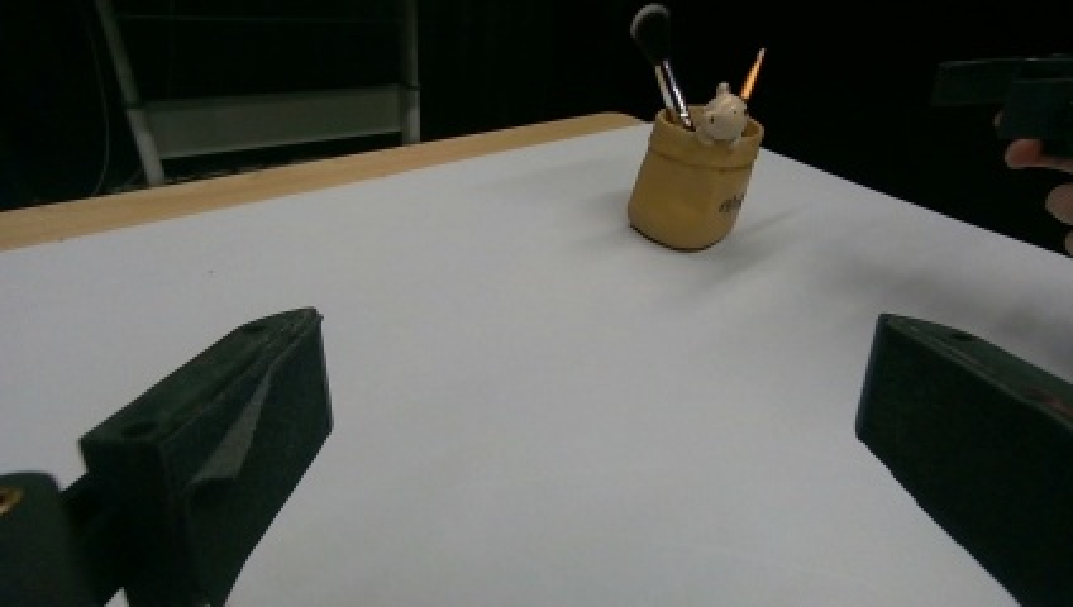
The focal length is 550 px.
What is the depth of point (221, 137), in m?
1.505
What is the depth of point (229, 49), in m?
1.427
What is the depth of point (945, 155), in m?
0.708
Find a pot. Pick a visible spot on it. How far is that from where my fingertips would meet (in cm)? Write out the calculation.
Where the fingertips would meet: pixel (584, 341), depth ≈ 11.4 cm
Pot: pixel (694, 183), depth ≈ 35.2 cm
Forward = object depth − fingertip depth = 35.2 − 11.4 = 23.8 cm
Right of the fingertips ≈ 9.1 cm
Down from the fingertips ≈ -8.5 cm
Straight-line distance = √(forward² + right² + down²) = √(23.8² + 9.1² + (-8.5)²) = 26.9 cm
